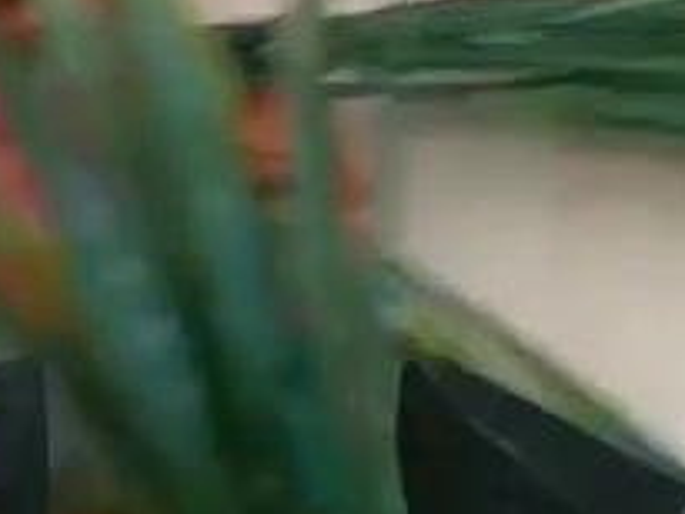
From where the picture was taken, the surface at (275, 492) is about 126 mm away.
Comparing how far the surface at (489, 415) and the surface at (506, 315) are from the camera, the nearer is the surface at (489, 415).
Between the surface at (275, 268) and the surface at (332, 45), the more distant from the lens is the surface at (332, 45).
